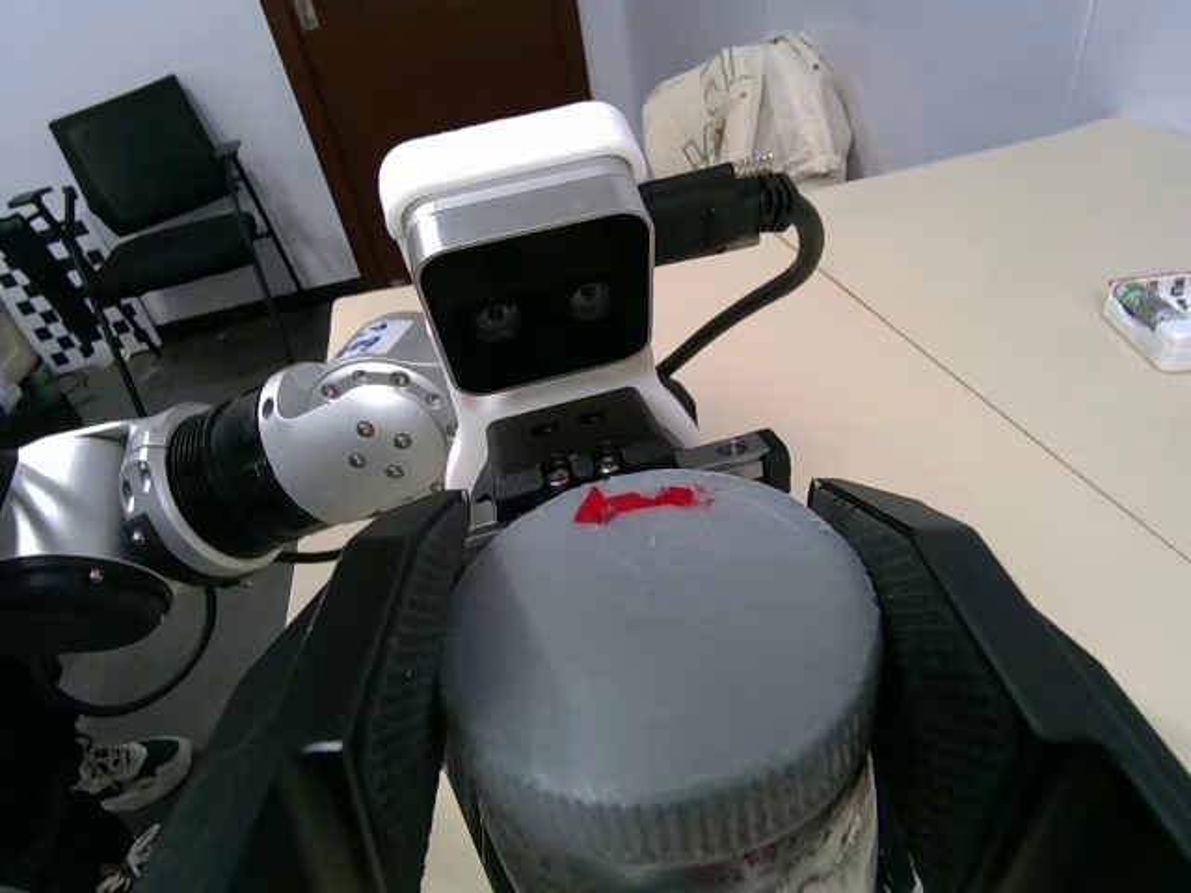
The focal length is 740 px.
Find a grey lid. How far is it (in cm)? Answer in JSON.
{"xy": [659, 670], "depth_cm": 7.1}
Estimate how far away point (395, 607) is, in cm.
6.8
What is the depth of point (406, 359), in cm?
23.0
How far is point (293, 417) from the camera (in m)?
0.229
